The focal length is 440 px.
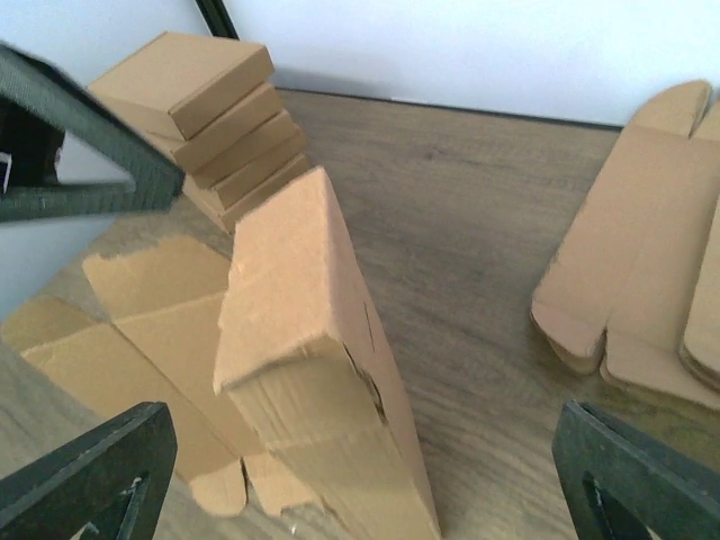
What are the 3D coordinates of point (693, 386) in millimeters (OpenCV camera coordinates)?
(217, 75, 281)

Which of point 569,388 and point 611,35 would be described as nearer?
point 569,388

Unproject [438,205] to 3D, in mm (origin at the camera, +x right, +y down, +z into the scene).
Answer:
(89, -71, 484)

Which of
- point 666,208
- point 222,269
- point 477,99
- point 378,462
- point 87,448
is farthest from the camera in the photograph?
point 477,99

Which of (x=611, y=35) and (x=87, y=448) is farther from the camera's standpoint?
(x=611, y=35)

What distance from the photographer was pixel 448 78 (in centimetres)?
59.0

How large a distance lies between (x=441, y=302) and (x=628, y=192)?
0.21 meters

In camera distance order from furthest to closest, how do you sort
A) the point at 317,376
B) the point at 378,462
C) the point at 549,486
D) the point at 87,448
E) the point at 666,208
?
the point at 666,208 → the point at 549,486 → the point at 378,462 → the point at 317,376 → the point at 87,448

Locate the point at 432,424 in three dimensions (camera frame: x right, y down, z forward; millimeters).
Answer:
(58, 120, 339)

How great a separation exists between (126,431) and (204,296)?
154 millimetres

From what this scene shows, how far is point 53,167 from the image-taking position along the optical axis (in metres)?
0.20

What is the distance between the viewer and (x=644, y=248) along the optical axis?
1.237 feet

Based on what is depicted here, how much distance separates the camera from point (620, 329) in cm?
34.1

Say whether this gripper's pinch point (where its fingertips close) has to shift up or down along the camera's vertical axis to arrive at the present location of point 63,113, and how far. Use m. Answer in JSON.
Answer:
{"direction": "up", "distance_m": 0.089}

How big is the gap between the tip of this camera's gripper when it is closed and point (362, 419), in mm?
58

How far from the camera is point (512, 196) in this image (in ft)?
1.53

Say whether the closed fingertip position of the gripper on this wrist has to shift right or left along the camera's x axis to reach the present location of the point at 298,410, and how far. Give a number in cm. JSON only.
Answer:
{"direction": "left", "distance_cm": 2.1}

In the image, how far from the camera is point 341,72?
68.7 centimetres

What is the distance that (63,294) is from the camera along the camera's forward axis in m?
0.55

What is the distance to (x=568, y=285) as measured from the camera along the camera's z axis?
0.37 m

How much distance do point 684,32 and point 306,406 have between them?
0.51 m

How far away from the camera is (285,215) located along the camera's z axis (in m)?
0.18

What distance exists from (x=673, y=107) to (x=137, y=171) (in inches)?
20.23

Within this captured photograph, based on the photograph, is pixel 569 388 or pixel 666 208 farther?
pixel 666 208

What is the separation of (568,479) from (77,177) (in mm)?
718

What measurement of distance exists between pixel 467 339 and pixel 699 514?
325 millimetres

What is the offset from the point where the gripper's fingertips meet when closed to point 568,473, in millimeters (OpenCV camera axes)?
(42, 7, -6)
